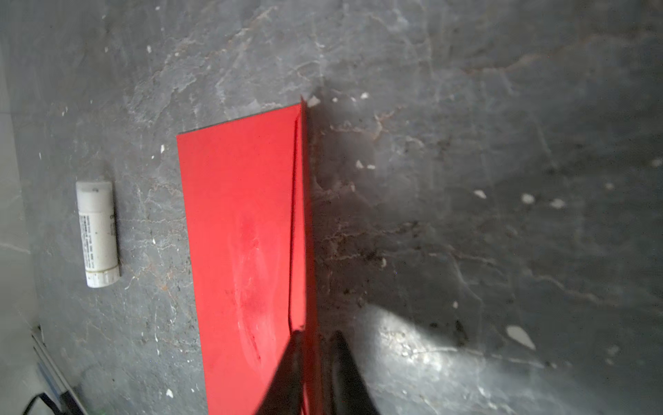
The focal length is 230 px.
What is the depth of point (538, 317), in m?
0.081
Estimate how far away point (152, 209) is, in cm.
20.1
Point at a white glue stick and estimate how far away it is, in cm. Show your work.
Position in the image: (97, 233)
Endpoints: (93, 180), (103, 286)
Span in the image = sqrt((103 - 93)**2 + (286 - 180)**2) = 106 px
Real span ~ 9.9 cm
Depth = focal length * real span / span in the image = 230 * 9.9 / 106 = 21.5 cm
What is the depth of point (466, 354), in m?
0.093
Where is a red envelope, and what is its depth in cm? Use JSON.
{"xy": [243, 251], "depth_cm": 14.6}
